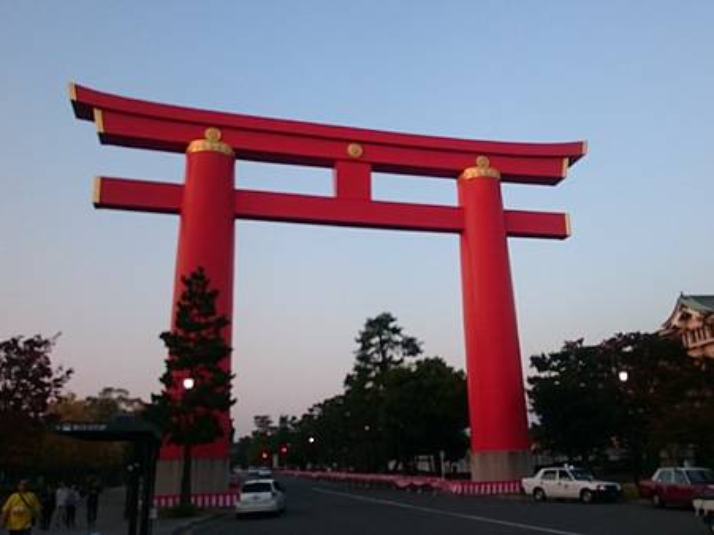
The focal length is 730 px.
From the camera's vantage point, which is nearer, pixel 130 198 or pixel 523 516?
pixel 523 516

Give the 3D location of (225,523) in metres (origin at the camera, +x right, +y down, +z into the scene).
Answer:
(-4.36, 8.51, 24.45)

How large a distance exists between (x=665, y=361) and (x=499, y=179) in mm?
12837

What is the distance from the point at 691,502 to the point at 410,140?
20.5m

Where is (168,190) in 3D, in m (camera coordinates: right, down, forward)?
(-8.37, -3.42, 32.82)

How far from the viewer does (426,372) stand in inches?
2167

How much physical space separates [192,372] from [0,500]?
10269 mm

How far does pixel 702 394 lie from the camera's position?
1262 inches

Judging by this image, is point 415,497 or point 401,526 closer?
point 401,526

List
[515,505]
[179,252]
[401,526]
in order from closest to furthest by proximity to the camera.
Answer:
[401,526] → [515,505] → [179,252]

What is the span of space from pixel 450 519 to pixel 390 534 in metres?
4.04

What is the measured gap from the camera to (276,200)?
110 ft

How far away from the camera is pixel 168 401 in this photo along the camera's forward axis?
91.8 ft

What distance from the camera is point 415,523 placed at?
20.9 m

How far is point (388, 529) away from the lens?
19280 mm

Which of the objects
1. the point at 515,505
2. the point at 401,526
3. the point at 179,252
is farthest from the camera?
the point at 179,252

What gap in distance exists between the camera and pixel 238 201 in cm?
3348

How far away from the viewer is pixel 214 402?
1110 inches

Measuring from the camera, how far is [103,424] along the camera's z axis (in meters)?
13.6

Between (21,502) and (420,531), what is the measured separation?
31.9ft

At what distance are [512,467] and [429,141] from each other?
16.4 metres

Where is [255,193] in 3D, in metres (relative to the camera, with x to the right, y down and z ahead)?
(-4.63, -3.38, 33.63)

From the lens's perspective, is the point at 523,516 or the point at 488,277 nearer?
the point at 523,516
